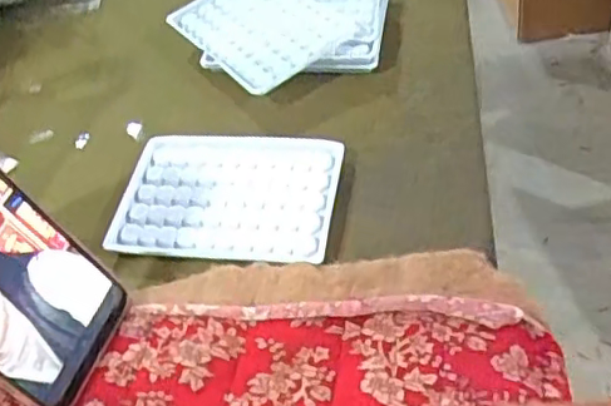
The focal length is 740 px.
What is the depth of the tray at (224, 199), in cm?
44.7
